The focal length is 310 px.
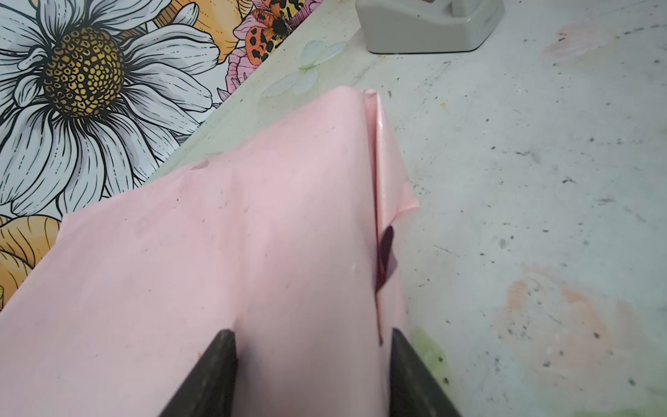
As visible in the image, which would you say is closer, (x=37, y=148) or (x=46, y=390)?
(x=46, y=390)

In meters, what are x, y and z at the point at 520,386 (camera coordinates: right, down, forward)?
(0.070, 0.062, 0.133)

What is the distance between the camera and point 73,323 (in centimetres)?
14.0

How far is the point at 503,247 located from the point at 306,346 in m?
0.12

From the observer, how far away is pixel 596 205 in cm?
15.3

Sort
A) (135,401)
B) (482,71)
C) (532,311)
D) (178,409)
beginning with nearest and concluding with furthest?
(178,409)
(135,401)
(532,311)
(482,71)

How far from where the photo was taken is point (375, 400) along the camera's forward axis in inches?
3.01

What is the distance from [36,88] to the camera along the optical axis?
1.060ft

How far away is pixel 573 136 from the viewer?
175 millimetres

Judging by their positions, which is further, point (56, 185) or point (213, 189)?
point (56, 185)

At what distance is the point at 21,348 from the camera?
0.14 meters

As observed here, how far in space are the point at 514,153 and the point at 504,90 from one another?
0.174 feet

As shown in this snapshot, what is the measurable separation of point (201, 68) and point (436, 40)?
334 mm

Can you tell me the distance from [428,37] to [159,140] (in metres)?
0.38

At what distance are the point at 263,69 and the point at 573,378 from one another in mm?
426

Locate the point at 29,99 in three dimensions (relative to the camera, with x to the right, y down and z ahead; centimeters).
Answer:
(-34.9, -11.6, 32.3)

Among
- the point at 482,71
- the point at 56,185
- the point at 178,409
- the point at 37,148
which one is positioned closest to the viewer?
the point at 178,409

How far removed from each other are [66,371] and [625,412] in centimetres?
20.3

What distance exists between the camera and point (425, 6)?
248 millimetres

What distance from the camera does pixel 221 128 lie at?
15.02 inches

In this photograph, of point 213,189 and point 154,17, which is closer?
point 213,189

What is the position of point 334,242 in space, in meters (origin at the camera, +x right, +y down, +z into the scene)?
(0.000, 0.009, 0.097)

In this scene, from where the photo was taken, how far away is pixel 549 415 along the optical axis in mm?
126
